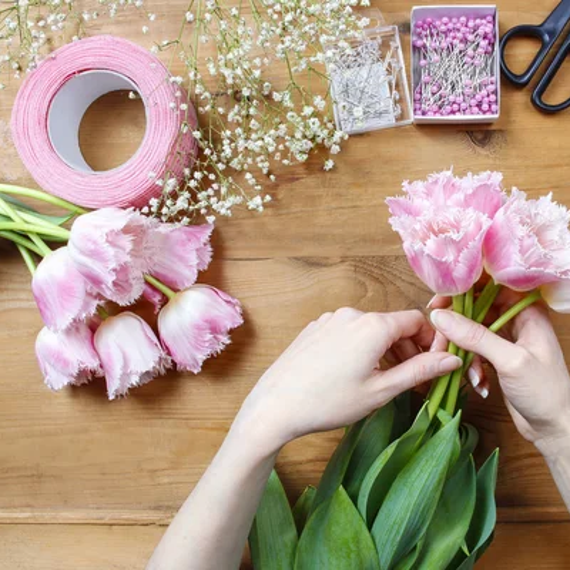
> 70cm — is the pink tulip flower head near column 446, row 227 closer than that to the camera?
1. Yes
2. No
1.
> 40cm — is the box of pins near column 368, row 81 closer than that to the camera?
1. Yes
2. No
2.
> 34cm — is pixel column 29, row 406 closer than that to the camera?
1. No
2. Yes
1.
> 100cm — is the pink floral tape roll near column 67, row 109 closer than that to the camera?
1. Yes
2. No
1.
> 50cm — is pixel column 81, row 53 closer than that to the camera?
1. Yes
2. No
2.
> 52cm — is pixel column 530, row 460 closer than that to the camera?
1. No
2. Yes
1.
